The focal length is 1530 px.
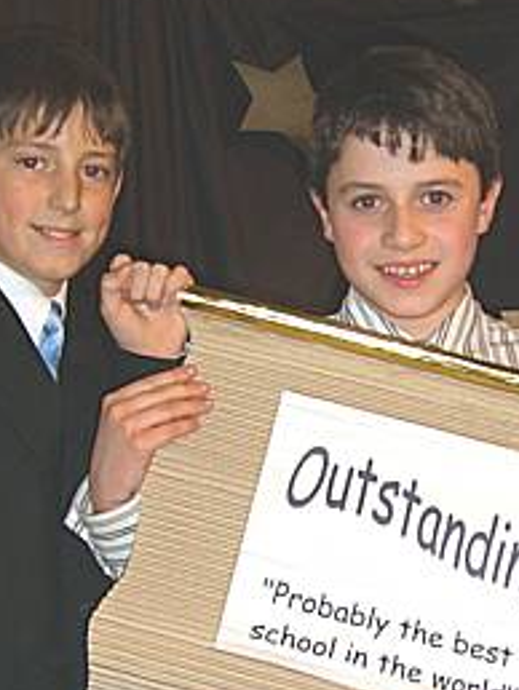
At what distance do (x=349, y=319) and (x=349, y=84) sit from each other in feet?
0.91

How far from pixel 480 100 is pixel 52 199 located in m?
0.52

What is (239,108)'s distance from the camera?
9.47 feet

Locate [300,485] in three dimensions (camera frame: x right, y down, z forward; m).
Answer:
(0.04, 0.13, 1.40)

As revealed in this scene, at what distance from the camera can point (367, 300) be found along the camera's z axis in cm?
181

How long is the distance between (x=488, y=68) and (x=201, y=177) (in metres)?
0.84

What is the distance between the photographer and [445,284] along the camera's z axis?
177 cm

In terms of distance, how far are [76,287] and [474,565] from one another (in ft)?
3.20

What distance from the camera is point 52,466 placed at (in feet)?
5.83

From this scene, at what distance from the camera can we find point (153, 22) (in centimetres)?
274

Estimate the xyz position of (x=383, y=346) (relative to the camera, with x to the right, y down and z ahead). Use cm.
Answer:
(11, 0, 138)

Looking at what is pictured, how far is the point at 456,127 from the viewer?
1800 mm

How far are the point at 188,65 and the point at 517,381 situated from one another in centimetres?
158

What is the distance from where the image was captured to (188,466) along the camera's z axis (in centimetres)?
142

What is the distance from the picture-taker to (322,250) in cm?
311

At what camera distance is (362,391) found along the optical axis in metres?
1.40

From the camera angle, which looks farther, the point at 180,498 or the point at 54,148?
the point at 54,148

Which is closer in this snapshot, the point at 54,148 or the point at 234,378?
the point at 234,378

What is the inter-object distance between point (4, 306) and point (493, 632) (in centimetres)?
75

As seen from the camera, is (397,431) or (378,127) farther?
(378,127)

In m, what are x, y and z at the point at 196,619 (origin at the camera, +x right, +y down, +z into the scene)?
(-0.06, 0.25, 1.38)
